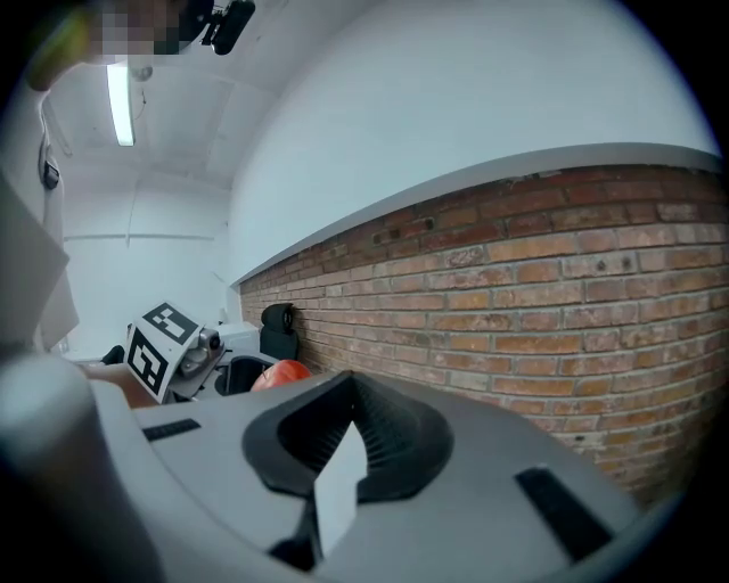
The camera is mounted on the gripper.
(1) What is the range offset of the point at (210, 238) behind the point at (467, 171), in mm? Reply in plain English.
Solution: Around 1459 mm, I think.
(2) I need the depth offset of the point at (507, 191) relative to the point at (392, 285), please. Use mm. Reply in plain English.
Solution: Around -242 mm, I think.
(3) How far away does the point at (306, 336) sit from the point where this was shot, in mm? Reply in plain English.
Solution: The depth is 915 mm.
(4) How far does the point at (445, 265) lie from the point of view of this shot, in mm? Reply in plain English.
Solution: 449 mm.
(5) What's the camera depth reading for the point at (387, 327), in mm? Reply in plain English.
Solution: Close to 581 mm.
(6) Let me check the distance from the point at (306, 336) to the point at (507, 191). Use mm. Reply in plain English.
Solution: Around 1028 mm, point to point.
